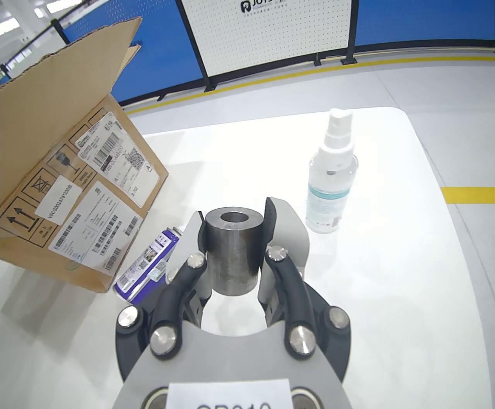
> need width of the small white plastic bottle seen at 334,166
(A) 3.9 cm
(B) 2.3 cm
(A)
> Report the depth value at the white label seen at 107,148.
(A) 11.5 cm
(B) 54.9 cm
(C) 119.9 cm
(D) 25.2 cm
(D)
> The small white plastic bottle seen at 334,166 or the short steel cylinder seen at 232,229, which one's closer?
(A) the small white plastic bottle
(B) the short steel cylinder
(B)
